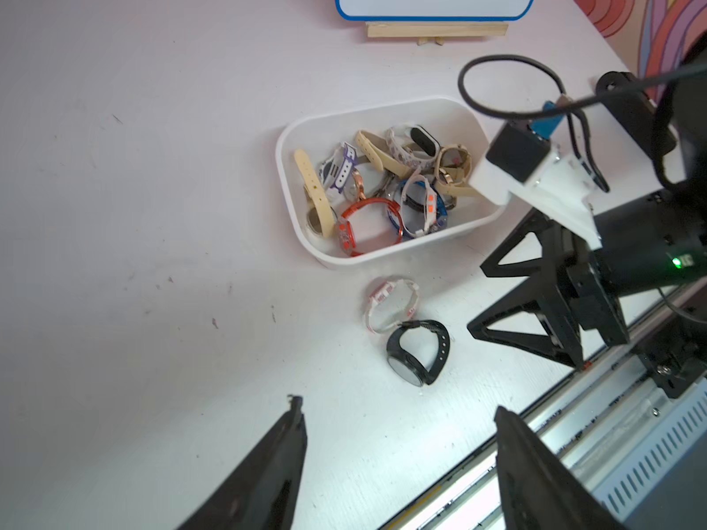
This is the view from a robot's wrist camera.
Using the camera on my hand, how far up or down is the storage box at column 283, row 173 from where I point in centimetres?
Answer:
2.7 centimeters up
Test item: indicate whether the storage box at column 283, row 173 is located left or right of the gripper.
Answer:
left
Teleop check — nudging the hand 10 centimeters forward, would it still be short of the storage box at column 283, row 173? (Y/N)
Answer:
Y
